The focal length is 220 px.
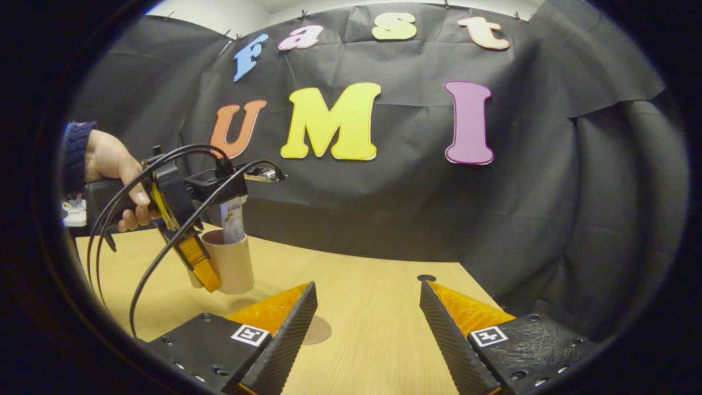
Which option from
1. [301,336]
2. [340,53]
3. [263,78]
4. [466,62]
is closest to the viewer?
[301,336]

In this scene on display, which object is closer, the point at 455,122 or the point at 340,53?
the point at 455,122

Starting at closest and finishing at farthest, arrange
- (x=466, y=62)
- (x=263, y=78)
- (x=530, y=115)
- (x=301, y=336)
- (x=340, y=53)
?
(x=301, y=336), (x=530, y=115), (x=466, y=62), (x=340, y=53), (x=263, y=78)

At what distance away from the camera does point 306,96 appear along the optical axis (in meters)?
0.716

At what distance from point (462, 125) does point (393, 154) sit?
0.773 ft

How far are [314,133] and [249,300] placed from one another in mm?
608

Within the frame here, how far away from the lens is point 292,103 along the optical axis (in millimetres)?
739

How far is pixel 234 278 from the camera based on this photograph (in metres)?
0.284

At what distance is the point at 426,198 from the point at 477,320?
1.798 ft

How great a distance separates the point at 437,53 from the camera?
567mm

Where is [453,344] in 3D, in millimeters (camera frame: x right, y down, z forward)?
(45, 80, 67)

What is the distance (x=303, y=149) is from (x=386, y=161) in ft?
0.982

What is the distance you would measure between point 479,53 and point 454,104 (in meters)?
0.336

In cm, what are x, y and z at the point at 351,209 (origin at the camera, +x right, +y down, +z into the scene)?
(0.0, 4.1, 66.9)

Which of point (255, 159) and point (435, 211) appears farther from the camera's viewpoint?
point (255, 159)

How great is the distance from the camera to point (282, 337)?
0.076 metres

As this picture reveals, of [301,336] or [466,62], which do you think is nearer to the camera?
[301,336]

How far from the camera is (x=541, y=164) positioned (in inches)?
18.15

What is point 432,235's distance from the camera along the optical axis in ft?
1.997

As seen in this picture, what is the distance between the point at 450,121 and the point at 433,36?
0.484m

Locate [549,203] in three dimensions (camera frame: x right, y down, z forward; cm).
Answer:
(62.8, 2.8, 45.1)

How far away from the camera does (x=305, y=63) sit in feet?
2.370

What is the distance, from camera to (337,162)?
677 mm
